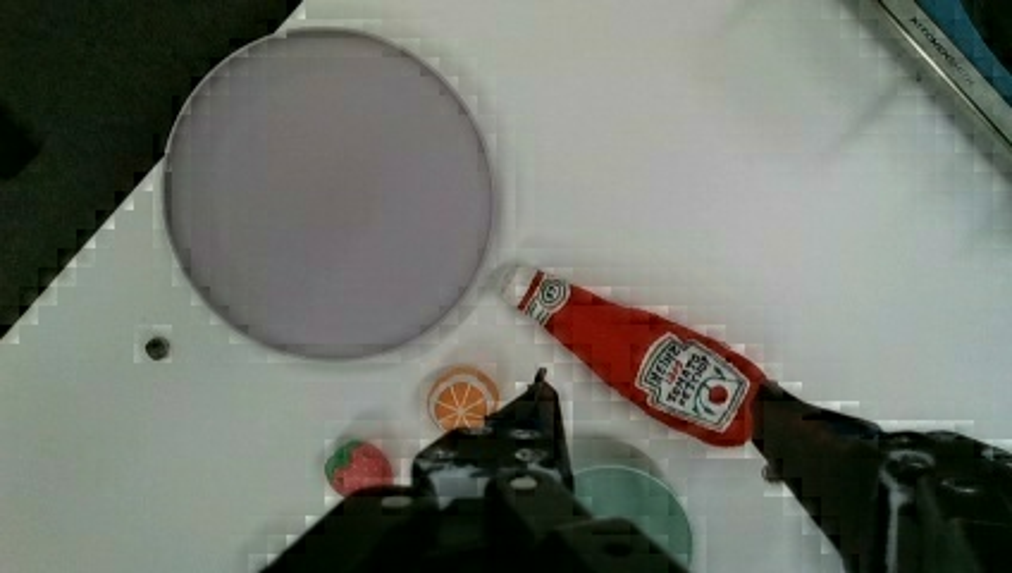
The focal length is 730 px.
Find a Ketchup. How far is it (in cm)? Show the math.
Position in the image: (676, 371)
Edge pixels: (615, 387), (647, 313)
Size in the image = sqrt((647 - 615)**2 + (387 - 313)**2) = 81 px
Actual size ~ 5.8 cm
Distance from the camera = focal length * actual size / size in the image = 730 * 5.8 / 81 = 52.3 cm
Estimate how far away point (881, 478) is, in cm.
12.5
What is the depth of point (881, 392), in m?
0.57
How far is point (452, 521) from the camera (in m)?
0.11
